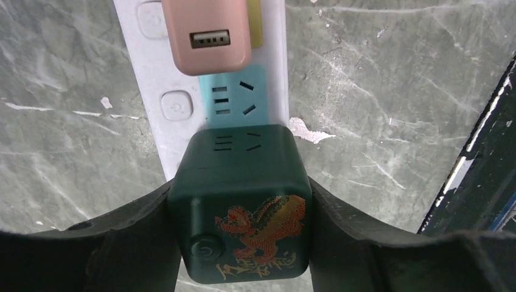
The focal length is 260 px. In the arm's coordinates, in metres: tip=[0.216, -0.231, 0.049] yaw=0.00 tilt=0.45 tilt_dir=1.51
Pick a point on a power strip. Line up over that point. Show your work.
Power strip: at (171, 90)
Where the gripper would land: (246, 178)
Offset right in the picture ≈ -0.039 m
Offset up in the picture ≈ 0.048 m
Picture right, in the arm's axes = (cos(yaw), sin(yaw)) = (cos(0.00), sin(0.00)) = (1.000, 0.000)
Picture up, in the arm's axes = (-sin(yaw), cos(yaw)) = (0.000, 1.000)
Move = offset right * picture right + offset up * picture up = -0.039 * (1.000, 0.000) + 0.048 * (0.000, 1.000) = (-0.039, 0.048) m
Target = tip + move = (0.216, -0.231) + (-0.039, 0.048) = (0.177, -0.183) m
Distance to move = sqrt((-0.039)^2 + 0.048^2) = 0.062 m
Lined up to begin with (within 0.02 m)? 0.062 >= 0.02, so no
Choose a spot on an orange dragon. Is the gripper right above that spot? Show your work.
Orange dragon: at (262, 227)
Where the gripper would land: (246, 178)
Offset right in the picture ≈ 0.007 m
Offset up in the picture ≈ 0.008 m, after correcting for the viewing angle (in raw pixels, the point is below the landing spot)
Picture right, in the arm's axes = (cos(yaw), sin(yaw)) = (cos(0.00), sin(0.00)) = (1.000, 0.000)
Picture up, in the arm's axes = (-sin(yaw), cos(yaw)) = (0.000, 1.000)
Move = offset right * picture right + offset up * picture up = 0.007 * (1.000, 0.000) + 0.008 * (0.000, 1.000) = (0.007, 0.008) m
Target = tip + move = (0.216, -0.231) + (0.007, 0.008) = (0.223, -0.223) m
Distance to move = sqrt(0.007^2 + 0.008^2) = 0.011 m
Lined up (within 0.02 m)? 0.011 < 0.02, so yes
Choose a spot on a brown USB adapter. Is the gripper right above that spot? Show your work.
Brown USB adapter: at (207, 22)
Where the gripper would land: (246, 178)
Offset right in the picture ≈ -0.011 m
Offset up in the picture ≈ 0.080 m
Picture right, in the arm's axes = (cos(yaw), sin(yaw)) = (cos(0.00), sin(0.00)) = (1.000, 0.000)
Picture up, in the arm's axes = (-sin(yaw), cos(yaw)) = (0.000, 1.000)
Move = offset right * picture right + offset up * picture up = -0.011 * (1.000, 0.000) + 0.080 * (0.000, 1.000) = (-0.011, 0.080) m
Target = tip + move = (0.216, -0.231) + (-0.011, 0.080) = (0.205, -0.151) m
Distance to move = sqrt((-0.011)^2 + 0.080^2) = 0.081 m
Lined up (within 0.02 m)? 0.081 >= 0.02, so no
